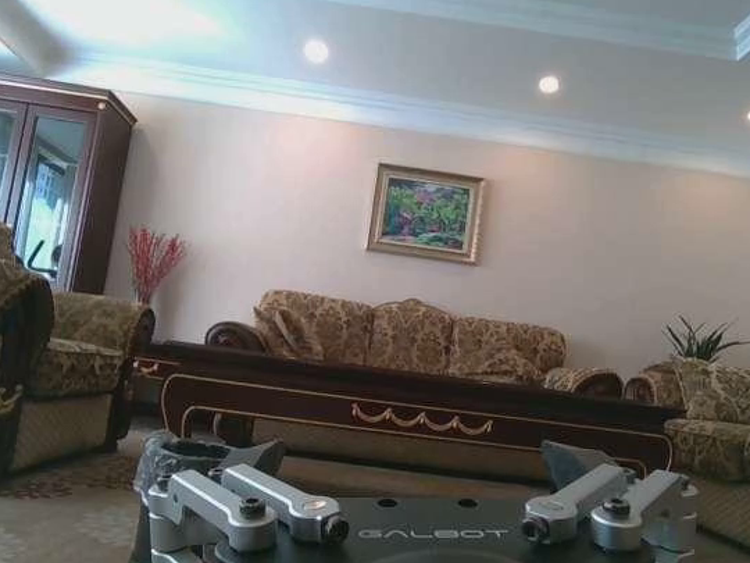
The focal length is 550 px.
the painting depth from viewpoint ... 3.96 meters
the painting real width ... 0.78 meters
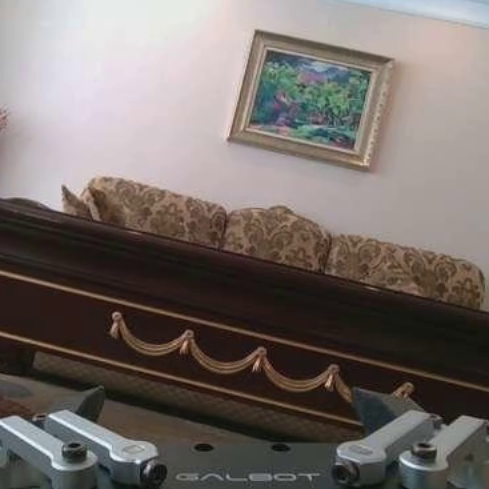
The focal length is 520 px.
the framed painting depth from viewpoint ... 2.91 meters
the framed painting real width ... 0.80 meters
